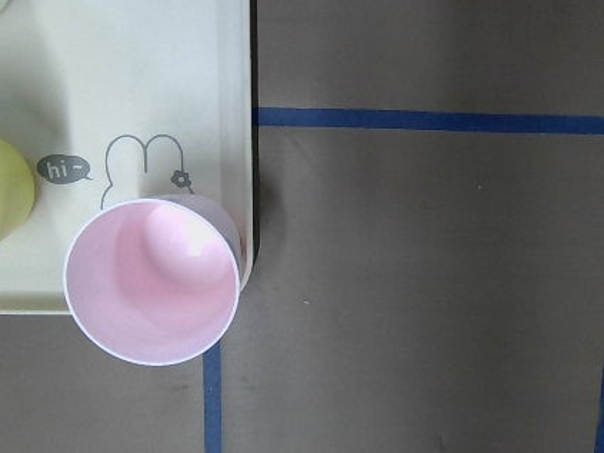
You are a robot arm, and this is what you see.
Query: what depth is the spot at (194, 393) at
Result: About 0.401 m
Query: depth of the spot at (179, 277)
Result: About 0.386 m
Query: how far is it the spot at (501, 43) to the spot at (179, 277)
Result: About 0.222 m
Query: How far off is the spot at (501, 43) from whoever took this picture?
Result: About 0.352 m
Query: depth from camera for the spot at (266, 312)
Result: About 0.389 m
Query: Does the spot at (410, 450) lie beyond 0.58 m of the camera? Write 1 for yes and 0 for no.
Result: 0
Query: camera to the spot at (269, 13) distance pls
Result: About 0.355 m
Query: From where this photo was taken, how far away is the spot at (330, 415)?
Result: About 0.400 m
